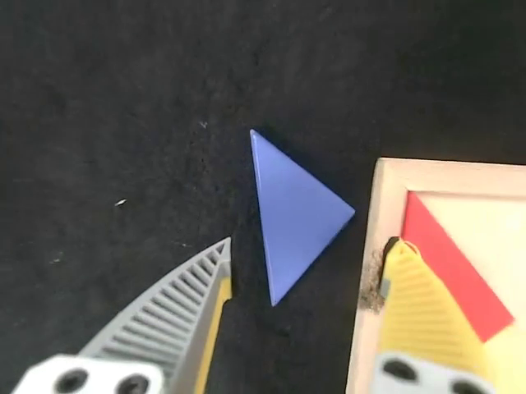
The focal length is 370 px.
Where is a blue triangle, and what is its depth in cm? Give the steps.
Location: (304, 215)
Endpoints: (261, 217), (349, 206)
Span in the image = sqrt((349 - 261)^2 + (217 - 206)^2) = 89 px
Actual span: about 3.1 cm
Distance from the camera = focal length * actual span / span in the image = 370 * 3.1 / 89 = 12.9 cm
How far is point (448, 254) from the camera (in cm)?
14.3
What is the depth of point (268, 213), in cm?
13.1
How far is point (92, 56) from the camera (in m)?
0.126
